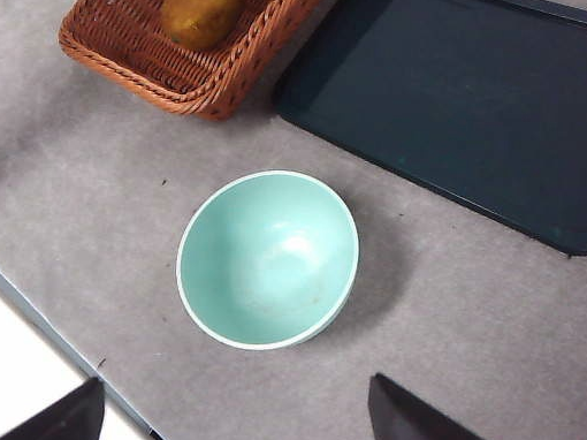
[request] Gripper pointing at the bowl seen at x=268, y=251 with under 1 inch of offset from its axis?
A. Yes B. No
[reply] B. No
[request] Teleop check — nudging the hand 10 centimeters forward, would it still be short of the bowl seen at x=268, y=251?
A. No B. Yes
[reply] B. Yes
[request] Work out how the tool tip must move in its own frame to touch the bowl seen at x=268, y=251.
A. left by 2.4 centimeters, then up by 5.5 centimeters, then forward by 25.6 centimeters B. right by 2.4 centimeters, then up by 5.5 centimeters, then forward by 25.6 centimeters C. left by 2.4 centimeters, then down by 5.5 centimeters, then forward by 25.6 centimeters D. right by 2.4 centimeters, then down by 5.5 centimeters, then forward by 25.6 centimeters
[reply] D. right by 2.4 centimeters, then down by 5.5 centimeters, then forward by 25.6 centimeters
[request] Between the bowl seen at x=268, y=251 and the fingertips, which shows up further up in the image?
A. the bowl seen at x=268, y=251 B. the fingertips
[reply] A. the bowl seen at x=268, y=251
